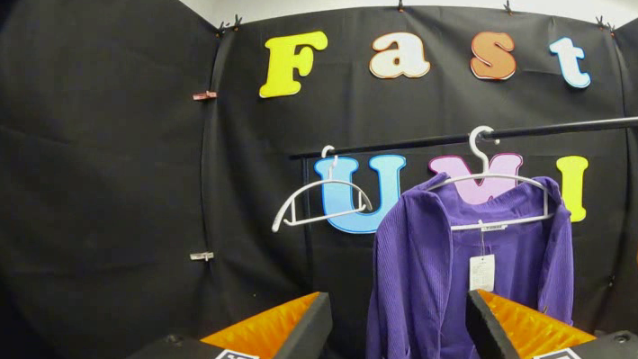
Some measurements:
Depth-wise, of point 235,224 and point 551,151, the nearer is point 551,151.
Depth-wise, of point 178,198 and point 470,279, the nearer is point 470,279.
Depth-wise, of point 353,299 and point 273,339, the nearer is point 273,339.
Point 176,101 is at a depth of 0.97 m.
Between point 235,224 and point 470,279, the distance is 0.89 m.
The straight-line distance between point 551,151 and point 353,299 is 0.94 m.
The segment joining point 176,101 and point 273,339 has a length of 1.08 m.
